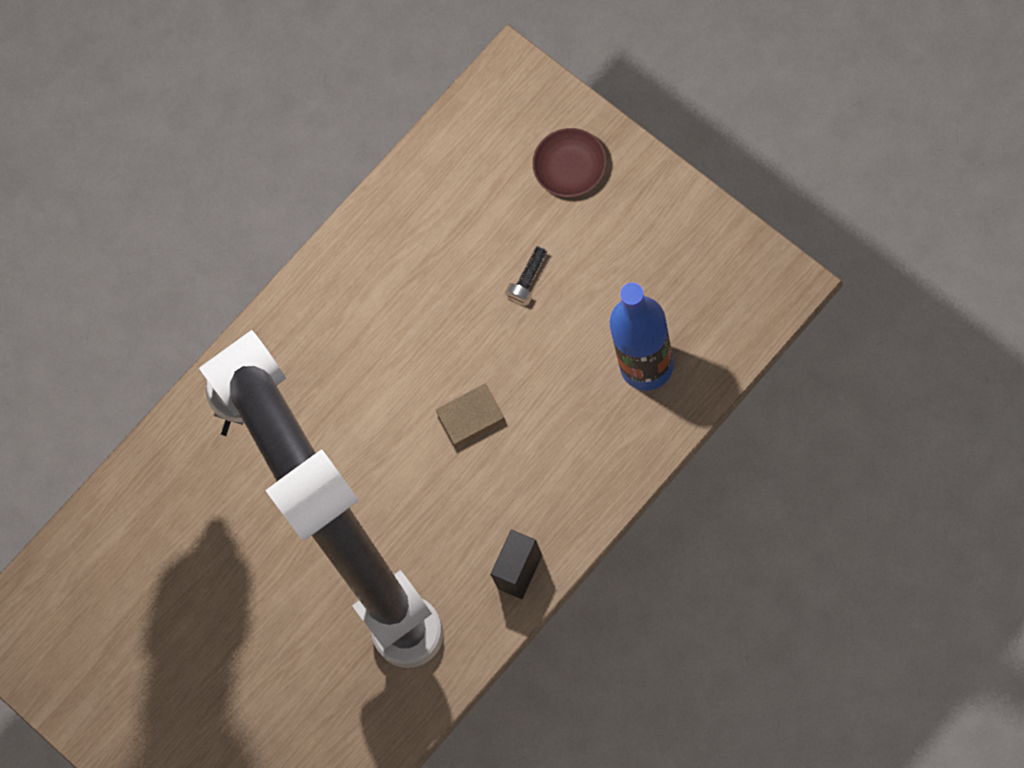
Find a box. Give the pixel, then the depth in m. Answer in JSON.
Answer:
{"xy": [516, 564], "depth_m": 3.623}

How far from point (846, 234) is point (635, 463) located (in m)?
1.073

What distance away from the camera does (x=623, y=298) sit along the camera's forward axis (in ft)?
11.468

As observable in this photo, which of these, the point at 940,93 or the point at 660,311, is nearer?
the point at 660,311

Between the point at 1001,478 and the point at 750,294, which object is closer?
the point at 750,294

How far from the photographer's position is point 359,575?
10.842ft

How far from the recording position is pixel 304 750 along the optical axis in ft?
12.043

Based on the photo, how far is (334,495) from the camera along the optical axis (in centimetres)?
305.4

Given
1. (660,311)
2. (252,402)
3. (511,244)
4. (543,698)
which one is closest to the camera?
(252,402)

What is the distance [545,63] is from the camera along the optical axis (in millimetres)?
3937

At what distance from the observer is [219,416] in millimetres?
3484

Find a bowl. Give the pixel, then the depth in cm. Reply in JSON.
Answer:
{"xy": [569, 162], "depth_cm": 388.2}

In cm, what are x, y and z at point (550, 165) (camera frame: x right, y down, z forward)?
(5.5, -31.4, 388.3)

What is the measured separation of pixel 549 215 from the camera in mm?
3865

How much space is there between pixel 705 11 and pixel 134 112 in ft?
3.428

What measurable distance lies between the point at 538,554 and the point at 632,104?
132.7cm

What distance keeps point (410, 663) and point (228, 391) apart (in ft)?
1.918

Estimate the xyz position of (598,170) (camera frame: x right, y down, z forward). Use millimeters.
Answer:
(124, -306, 3864)

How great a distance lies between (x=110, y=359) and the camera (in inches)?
186.82
